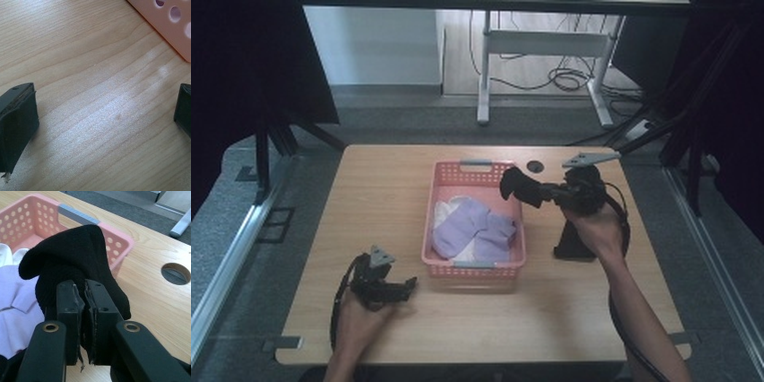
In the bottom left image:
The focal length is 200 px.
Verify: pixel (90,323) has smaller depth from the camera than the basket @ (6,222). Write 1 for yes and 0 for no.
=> 1
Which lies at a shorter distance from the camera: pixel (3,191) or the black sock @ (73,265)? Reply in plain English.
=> Of the two, pixel (3,191) and the black sock @ (73,265), the one nearest the camera is the black sock @ (73,265).
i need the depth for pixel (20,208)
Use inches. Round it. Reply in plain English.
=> Pixel (20,208) lies at roughly 13 in from the camera.
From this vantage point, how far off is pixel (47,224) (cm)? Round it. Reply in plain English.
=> Pixel (47,224) has a depth from the camera of 36 cm.
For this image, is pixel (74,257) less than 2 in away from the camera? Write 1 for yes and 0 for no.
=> 0
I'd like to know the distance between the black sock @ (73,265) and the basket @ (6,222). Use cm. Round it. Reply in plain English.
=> Measured point to point, the black sock @ (73,265) and the basket @ (6,222) are 24 cm apart.
